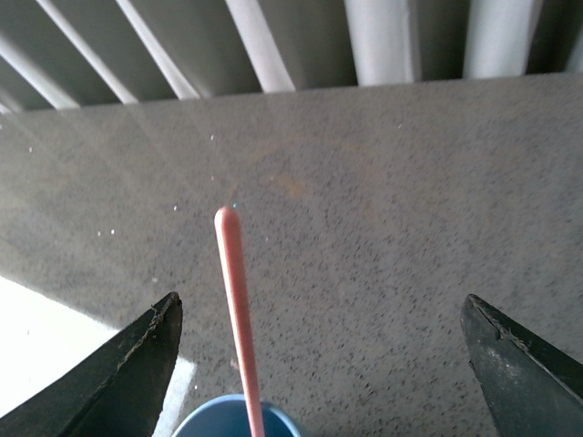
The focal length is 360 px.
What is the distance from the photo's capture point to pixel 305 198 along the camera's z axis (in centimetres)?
37.5

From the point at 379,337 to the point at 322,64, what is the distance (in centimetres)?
36.2

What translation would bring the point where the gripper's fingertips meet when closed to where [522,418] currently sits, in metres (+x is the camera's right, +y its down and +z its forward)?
(0.042, 0.020, -0.023)

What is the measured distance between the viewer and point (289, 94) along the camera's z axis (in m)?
0.483

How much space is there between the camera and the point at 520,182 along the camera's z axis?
32.0 cm

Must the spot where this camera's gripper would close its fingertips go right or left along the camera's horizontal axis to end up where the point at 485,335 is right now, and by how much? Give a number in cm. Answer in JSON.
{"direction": "right", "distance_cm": 4.0}

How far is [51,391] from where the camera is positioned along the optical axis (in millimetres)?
63

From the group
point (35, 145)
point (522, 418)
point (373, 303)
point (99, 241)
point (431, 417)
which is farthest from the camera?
point (35, 145)

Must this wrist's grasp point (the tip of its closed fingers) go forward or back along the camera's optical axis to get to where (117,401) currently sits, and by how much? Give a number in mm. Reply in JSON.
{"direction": "back", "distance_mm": 31}

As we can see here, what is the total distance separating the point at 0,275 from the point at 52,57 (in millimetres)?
344

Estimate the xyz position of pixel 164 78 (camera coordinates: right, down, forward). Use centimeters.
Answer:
(-18.9, -21.4, 53.7)

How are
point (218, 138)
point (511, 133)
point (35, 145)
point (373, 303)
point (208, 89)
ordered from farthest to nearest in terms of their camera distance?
1. point (35, 145)
2. point (208, 89)
3. point (218, 138)
4. point (511, 133)
5. point (373, 303)

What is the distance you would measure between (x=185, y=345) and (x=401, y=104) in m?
0.342

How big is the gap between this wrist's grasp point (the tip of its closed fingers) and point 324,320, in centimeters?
20.6

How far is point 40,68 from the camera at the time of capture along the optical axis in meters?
0.581

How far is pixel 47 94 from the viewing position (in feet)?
2.055

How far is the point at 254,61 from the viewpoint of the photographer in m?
0.472

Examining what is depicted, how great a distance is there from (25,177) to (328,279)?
1.687ft

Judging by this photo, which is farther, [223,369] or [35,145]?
[35,145]

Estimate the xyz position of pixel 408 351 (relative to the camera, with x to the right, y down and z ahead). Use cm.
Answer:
(8.7, 9.6, 26.7)

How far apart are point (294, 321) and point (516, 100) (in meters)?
0.320

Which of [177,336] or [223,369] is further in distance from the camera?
[223,369]

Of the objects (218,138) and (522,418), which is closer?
(522,418)

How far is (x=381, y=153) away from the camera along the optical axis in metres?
0.382

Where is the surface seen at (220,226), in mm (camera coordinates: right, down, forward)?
(-17, 1, 87)

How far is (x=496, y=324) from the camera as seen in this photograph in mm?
84

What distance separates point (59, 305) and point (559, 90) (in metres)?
0.568
